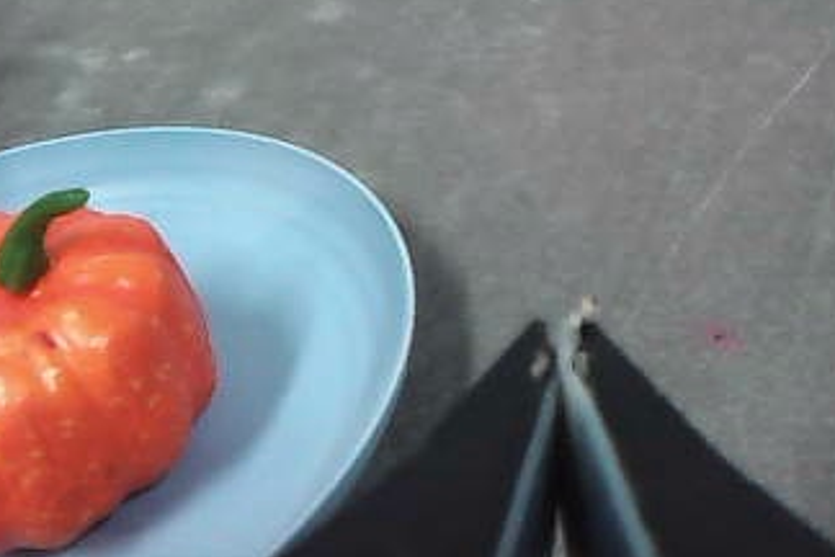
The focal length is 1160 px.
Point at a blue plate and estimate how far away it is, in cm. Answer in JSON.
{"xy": [323, 259], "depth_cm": 32.8}
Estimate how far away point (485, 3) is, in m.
0.464
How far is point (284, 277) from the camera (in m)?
0.329
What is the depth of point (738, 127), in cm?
37.4
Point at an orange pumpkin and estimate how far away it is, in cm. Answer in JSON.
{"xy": [16, 375], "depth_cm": 23.4}
